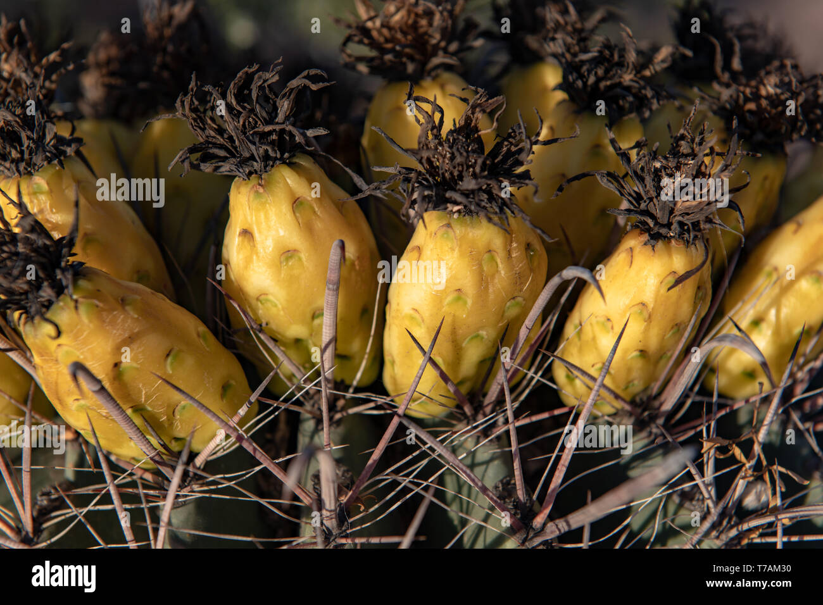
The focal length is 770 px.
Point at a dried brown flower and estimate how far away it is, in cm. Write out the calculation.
Location: (461, 164)
Edges: (356, 196), (575, 135)
Apparent size = sqrt((575 - 356)**2 + (196 - 135)**2) = 227 px
True size ~ 4.4 cm
Distance = focal length * true size / apparent size = 770 * 4.4 / 227 = 14.9 cm
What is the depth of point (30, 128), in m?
0.16
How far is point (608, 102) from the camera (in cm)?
18.6
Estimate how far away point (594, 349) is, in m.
0.17
